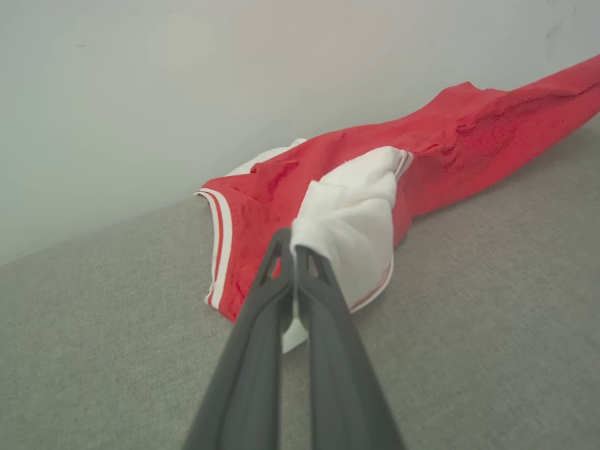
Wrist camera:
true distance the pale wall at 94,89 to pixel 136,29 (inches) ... 4
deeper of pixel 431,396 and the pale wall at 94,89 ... pale wall at 94,89
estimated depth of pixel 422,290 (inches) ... 8
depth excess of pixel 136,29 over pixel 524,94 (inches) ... 6
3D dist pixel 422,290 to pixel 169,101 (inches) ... 17
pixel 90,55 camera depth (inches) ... 15
